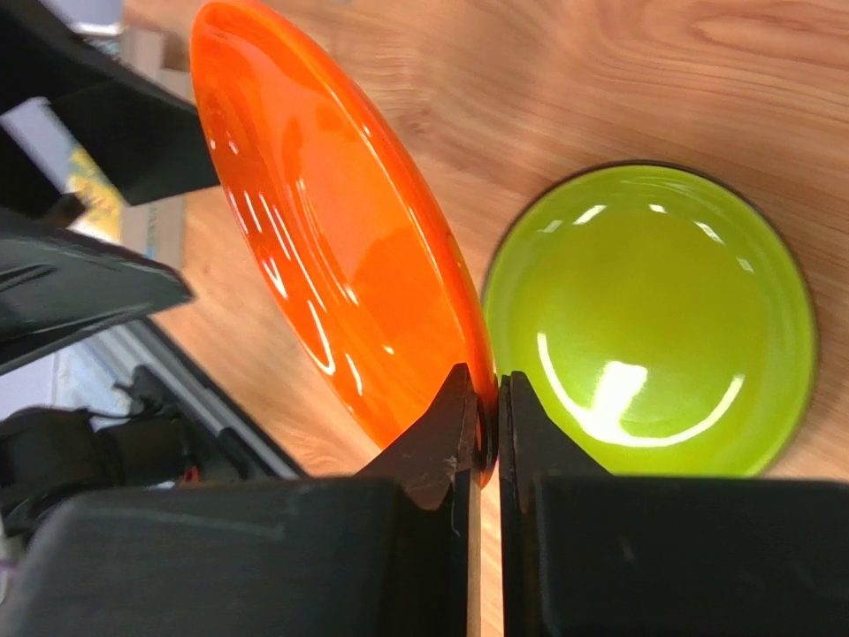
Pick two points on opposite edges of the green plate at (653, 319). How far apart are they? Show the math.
Physical size ≈ 14.9 cm
Edges: (533, 204), (790, 441)
Size in pixels = sqrt((790 - 533)^2 + (441 - 204)^2) = 350 px
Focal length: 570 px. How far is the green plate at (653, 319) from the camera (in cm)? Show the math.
Depth = focal length * physical size / size in pixels = 570 * 14.9 / 350 = 24.3 cm
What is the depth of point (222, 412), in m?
0.502
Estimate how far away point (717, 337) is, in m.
0.243
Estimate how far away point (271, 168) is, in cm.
18.6
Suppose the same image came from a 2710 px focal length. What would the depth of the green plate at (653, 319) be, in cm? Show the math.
Depth = focal length * physical size / size in pixels = 2710 * 14.9 / 350 = 115.4 cm
